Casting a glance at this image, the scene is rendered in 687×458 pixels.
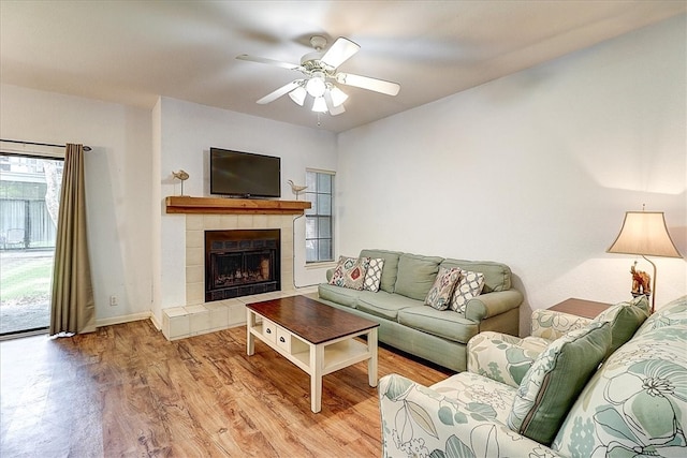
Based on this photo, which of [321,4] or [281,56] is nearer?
[321,4]

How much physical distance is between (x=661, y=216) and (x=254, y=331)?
3.17 m

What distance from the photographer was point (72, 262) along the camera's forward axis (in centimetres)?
362

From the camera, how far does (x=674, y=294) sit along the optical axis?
231cm

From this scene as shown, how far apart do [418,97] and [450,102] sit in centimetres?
37

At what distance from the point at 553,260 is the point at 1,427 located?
422 centimetres

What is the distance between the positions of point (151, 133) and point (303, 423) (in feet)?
12.8

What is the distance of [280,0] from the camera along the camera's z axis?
204cm

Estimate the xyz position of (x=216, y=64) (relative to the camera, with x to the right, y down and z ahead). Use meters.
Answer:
(-1.13, -1.46, 2.92)

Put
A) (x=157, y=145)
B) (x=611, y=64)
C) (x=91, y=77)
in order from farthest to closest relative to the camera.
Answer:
(x=157, y=145)
(x=91, y=77)
(x=611, y=64)

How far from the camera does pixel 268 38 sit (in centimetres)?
246

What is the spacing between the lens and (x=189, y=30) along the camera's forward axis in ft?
7.79

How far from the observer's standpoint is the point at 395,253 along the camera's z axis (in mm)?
4098

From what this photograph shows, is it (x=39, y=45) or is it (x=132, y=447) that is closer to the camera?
(x=132, y=447)

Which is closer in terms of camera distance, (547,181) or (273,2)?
(273,2)

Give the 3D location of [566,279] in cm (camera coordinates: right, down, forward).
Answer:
(193, 44, 283)

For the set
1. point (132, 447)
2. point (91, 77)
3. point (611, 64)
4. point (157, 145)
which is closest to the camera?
point (132, 447)

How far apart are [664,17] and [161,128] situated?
4564 mm

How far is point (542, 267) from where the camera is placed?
9.80 feet

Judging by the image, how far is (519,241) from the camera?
3143 mm

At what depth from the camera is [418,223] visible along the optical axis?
4070 millimetres

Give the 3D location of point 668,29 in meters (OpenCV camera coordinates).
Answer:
(2.27, -1.40, 2.29)

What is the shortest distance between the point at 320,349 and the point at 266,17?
2277 millimetres
